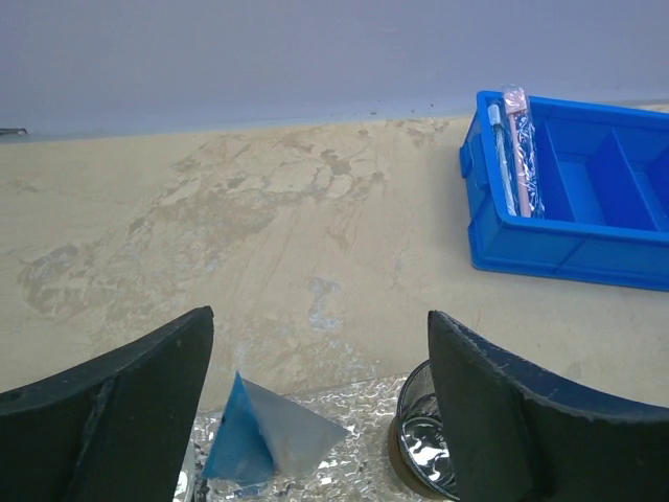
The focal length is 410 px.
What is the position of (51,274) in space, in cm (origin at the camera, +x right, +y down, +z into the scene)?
(-27.6, 1.9, 38.5)

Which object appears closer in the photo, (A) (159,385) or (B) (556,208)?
(A) (159,385)

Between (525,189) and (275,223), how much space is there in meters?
0.270

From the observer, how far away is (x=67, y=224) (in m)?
0.419

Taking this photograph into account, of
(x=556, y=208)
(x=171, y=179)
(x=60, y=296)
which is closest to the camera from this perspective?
(x=60, y=296)

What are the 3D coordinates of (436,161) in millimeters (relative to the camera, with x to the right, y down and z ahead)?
(121, -118, 518)

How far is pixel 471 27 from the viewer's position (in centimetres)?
51.4

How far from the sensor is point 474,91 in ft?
1.952

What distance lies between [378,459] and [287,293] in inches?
6.54

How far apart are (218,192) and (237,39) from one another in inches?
7.17

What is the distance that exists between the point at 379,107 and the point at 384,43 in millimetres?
90

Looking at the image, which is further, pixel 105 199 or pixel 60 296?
pixel 105 199

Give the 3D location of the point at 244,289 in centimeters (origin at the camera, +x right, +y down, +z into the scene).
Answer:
(-9.3, 3.4, 39.2)

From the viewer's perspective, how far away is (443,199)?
481mm

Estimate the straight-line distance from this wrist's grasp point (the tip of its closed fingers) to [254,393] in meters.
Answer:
0.057

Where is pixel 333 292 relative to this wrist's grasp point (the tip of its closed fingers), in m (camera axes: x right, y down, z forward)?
(0.001, 0.013, 0.250)

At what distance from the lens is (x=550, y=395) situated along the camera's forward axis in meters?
0.075

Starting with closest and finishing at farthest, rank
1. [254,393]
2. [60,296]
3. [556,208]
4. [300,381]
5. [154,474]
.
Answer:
[154,474] < [254,393] < [300,381] < [60,296] < [556,208]

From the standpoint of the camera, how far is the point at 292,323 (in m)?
0.376

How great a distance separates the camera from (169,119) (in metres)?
0.526

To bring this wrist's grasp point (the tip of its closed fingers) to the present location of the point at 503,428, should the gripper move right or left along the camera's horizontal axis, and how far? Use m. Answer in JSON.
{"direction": "right", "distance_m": 0.041}

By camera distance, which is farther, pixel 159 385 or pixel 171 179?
pixel 171 179

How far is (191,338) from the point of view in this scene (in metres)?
0.127

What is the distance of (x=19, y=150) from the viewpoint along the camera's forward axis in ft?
1.555

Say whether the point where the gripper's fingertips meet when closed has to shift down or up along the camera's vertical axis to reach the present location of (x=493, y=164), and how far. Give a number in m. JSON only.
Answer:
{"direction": "up", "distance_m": 0.112}

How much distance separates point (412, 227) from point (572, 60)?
381 millimetres

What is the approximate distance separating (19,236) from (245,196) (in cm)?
22.8
